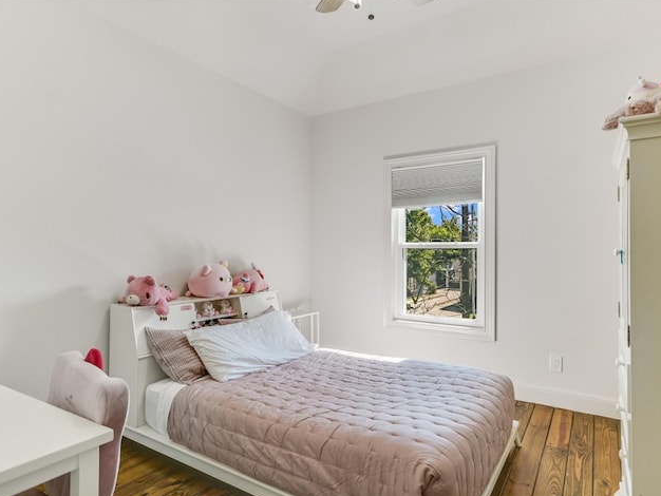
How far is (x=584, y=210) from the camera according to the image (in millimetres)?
2955

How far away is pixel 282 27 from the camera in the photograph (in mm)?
3192

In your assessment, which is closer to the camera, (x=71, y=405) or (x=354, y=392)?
(x=71, y=405)

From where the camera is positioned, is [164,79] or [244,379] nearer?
[244,379]

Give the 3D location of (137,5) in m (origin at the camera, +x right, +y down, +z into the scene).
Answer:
(-1.22, -1.53, 2.56)

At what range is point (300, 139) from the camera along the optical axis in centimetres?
416

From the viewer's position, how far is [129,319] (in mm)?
2430

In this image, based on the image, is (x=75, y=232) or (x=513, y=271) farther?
(x=513, y=271)

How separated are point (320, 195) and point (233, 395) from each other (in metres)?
2.53

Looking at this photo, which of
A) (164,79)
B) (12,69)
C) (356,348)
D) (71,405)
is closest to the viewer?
(71,405)

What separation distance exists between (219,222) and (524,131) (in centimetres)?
255

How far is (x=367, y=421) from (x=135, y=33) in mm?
2793

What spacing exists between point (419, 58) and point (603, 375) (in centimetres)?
283

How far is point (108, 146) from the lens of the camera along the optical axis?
8.43 ft

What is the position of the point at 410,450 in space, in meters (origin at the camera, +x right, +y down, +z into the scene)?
(0.30, 0.75, 1.50)

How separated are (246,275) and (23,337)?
4.88ft

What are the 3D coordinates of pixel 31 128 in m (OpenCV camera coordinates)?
(-1.64, -0.66, 2.22)

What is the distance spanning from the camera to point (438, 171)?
3608mm

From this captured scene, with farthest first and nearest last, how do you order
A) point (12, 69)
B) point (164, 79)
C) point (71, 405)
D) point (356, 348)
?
point (356, 348), point (164, 79), point (12, 69), point (71, 405)

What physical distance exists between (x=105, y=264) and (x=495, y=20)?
10.5 ft

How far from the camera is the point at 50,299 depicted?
231cm

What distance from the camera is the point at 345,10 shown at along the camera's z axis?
3.02 m

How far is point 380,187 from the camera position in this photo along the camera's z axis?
3.87 meters
